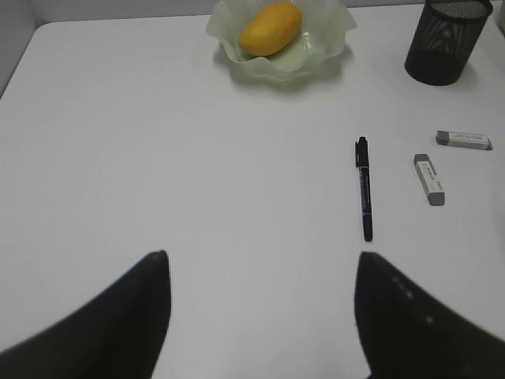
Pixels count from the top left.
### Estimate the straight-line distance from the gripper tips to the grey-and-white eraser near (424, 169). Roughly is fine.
377 millimetres.

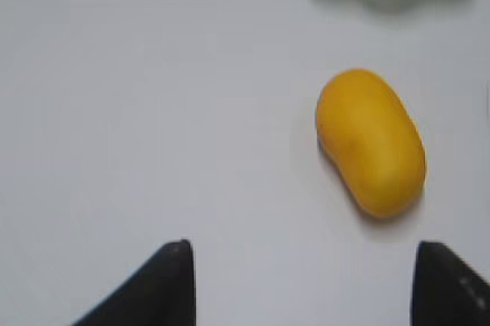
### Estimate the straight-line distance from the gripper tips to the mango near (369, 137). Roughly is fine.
255 millimetres.

